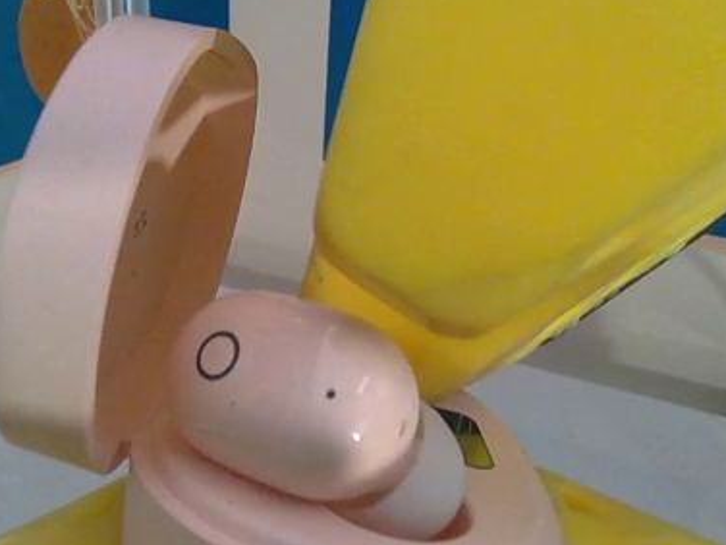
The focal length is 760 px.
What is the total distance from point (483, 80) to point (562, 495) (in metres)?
0.06

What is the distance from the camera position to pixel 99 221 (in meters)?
0.07

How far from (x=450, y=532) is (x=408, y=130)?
0.04 meters

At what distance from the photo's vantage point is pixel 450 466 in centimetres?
7.0

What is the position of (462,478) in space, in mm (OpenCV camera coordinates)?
(9, 19, 71)

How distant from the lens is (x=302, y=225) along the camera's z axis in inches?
31.77

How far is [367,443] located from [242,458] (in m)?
0.01

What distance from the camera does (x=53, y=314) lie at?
7.2 cm

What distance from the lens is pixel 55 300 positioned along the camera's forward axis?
72 mm

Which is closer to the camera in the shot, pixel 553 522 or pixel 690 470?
pixel 553 522

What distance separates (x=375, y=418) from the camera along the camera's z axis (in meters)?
0.06

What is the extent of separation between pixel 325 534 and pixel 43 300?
0.114 ft

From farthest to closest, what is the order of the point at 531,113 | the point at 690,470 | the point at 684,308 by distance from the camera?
the point at 684,308
the point at 690,470
the point at 531,113

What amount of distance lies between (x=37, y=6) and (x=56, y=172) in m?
0.72

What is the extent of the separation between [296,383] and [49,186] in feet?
0.10

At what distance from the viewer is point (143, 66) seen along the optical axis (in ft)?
0.26

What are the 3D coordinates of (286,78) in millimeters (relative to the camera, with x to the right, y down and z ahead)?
(-77, -195, 749)

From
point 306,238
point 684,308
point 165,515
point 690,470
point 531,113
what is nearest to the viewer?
point 531,113

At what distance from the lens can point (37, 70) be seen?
70.9 centimetres

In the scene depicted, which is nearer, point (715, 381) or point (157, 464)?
point (157, 464)

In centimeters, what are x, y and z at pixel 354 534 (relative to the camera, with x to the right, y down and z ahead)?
(-0.1, 2.1, 6.3)

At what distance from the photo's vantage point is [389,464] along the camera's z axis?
0.210ft

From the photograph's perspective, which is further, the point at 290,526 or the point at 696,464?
the point at 696,464
